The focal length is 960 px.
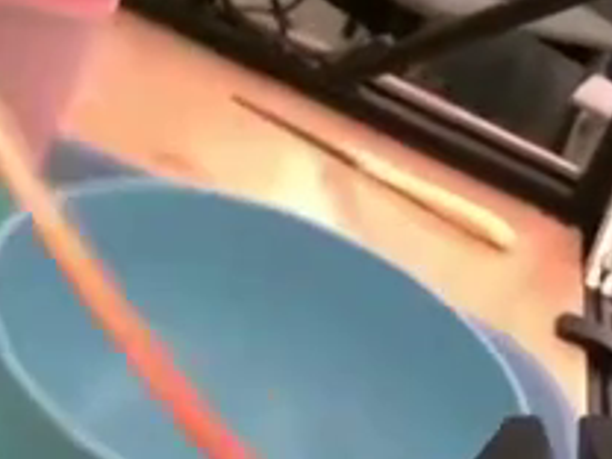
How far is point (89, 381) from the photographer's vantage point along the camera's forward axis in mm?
304

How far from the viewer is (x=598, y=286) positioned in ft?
1.720

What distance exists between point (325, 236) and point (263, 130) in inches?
8.89

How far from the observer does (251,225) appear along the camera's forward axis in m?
0.331

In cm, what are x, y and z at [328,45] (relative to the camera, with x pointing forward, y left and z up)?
(69.9, -1.9, 13.1)

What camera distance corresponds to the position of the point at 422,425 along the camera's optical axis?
0.297 meters

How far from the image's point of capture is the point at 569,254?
1.786ft

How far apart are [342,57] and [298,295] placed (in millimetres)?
362

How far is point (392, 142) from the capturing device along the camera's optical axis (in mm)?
605

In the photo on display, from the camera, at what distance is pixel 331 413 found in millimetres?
312

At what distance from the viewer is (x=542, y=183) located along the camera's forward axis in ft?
2.017

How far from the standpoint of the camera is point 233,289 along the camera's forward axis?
0.327 metres

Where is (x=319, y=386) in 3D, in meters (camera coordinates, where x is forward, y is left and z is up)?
(0.316, -0.005, -0.052)

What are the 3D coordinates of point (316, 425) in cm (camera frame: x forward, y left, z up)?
(31.1, -0.4, -6.4)

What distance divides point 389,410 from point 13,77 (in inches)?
7.68
